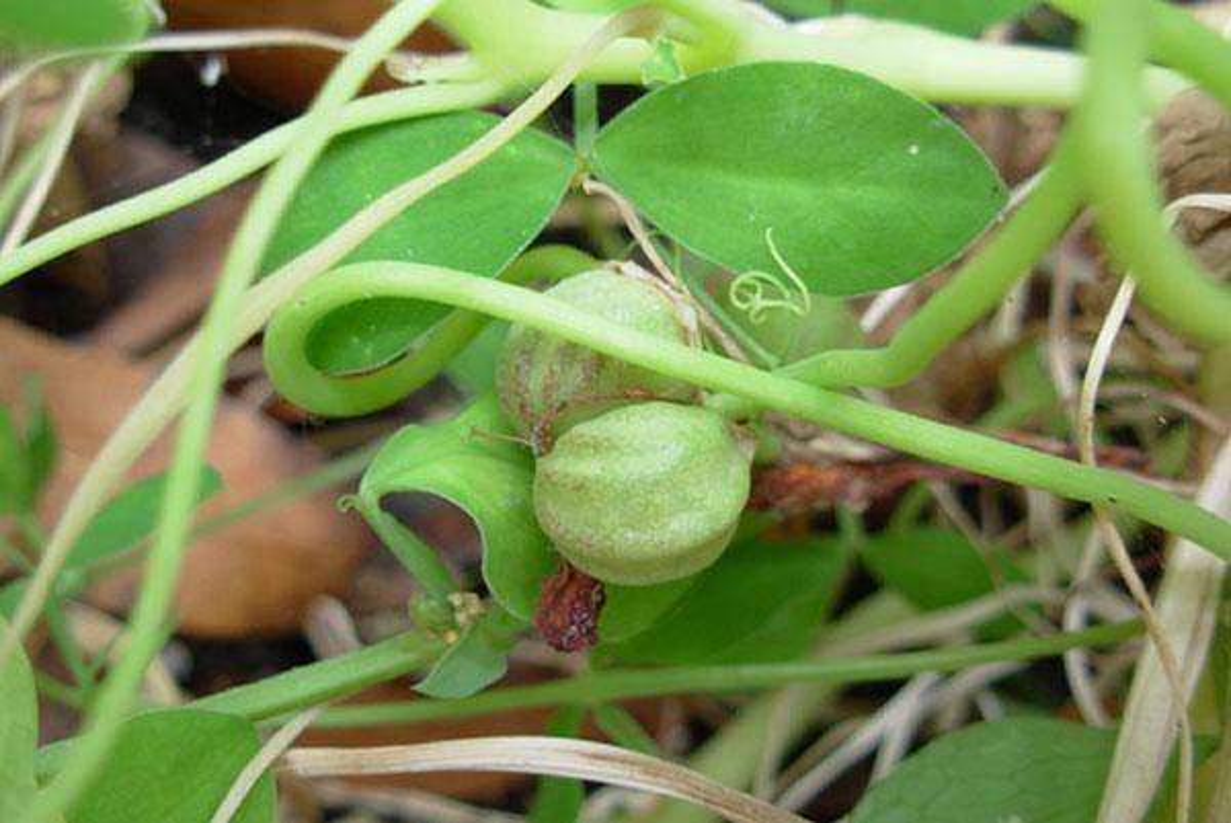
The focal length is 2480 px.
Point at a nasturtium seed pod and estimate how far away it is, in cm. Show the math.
Pixel: (643, 491)
Opposite edges: (538, 516), (747, 468)
Apparent size = sqrt((747 - 538)^2 + (516 - 468)^2) = 214 px
True size ≈ 1.0 cm
Depth = focal length * true size / apparent size = 2480 * 1.0 / 214 = 11.6 cm
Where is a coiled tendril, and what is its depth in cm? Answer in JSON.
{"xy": [768, 282], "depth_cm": 13.1}
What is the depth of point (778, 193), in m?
0.125
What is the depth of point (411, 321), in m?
0.125
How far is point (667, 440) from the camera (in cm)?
11.8
